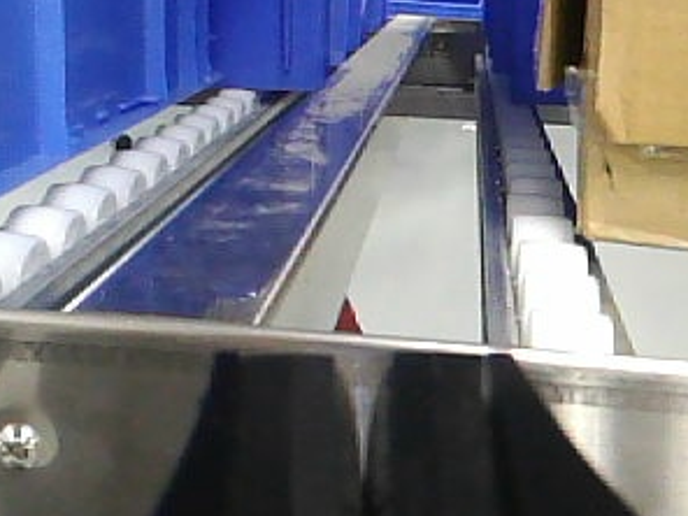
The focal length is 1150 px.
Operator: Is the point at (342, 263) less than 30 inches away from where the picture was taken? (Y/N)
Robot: Y
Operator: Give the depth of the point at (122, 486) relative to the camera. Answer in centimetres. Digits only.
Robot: 21.5
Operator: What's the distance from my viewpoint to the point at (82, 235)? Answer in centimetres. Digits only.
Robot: 41.0
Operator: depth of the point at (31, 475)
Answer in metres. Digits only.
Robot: 0.216
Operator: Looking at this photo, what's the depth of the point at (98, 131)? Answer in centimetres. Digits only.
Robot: 47.2
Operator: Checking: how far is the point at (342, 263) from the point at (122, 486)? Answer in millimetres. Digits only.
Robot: 201
